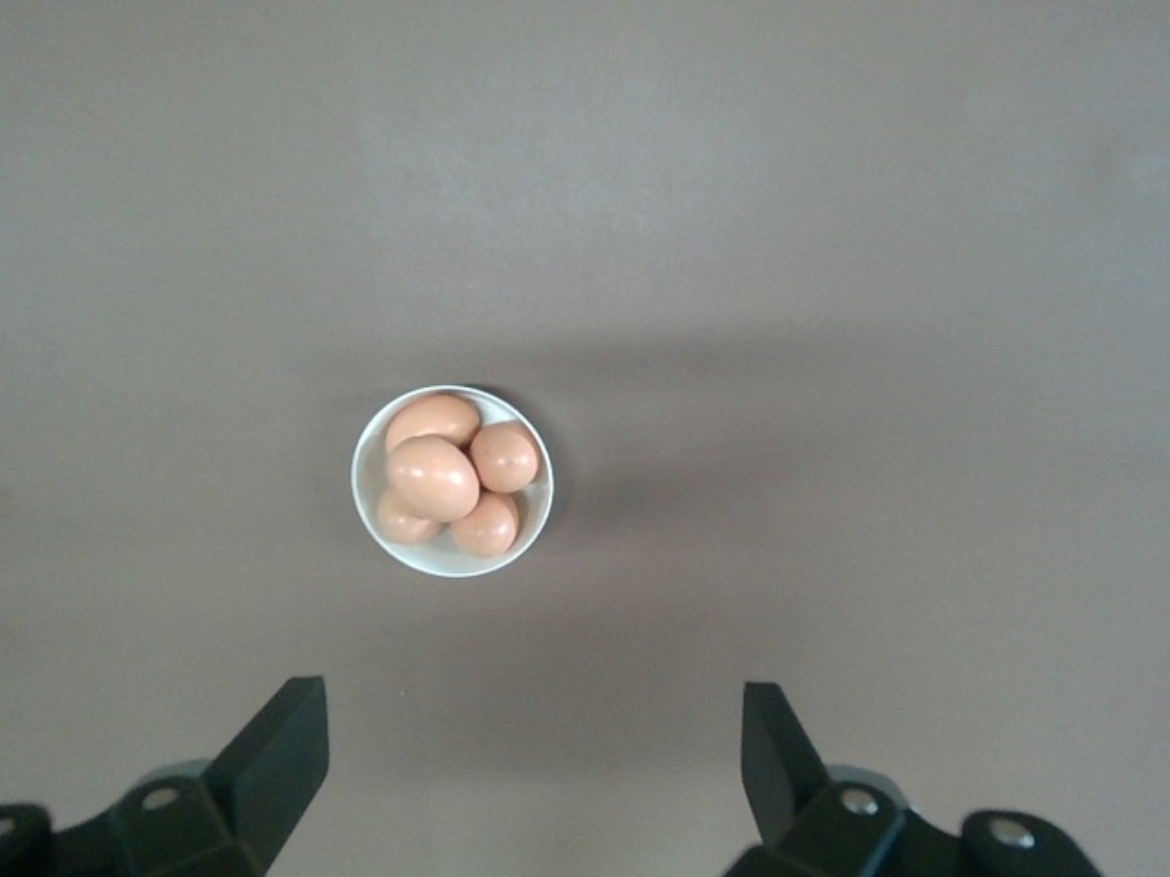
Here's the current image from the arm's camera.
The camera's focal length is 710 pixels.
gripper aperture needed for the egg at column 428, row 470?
5.5 centimetres
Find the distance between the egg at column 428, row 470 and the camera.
39.5 centimetres
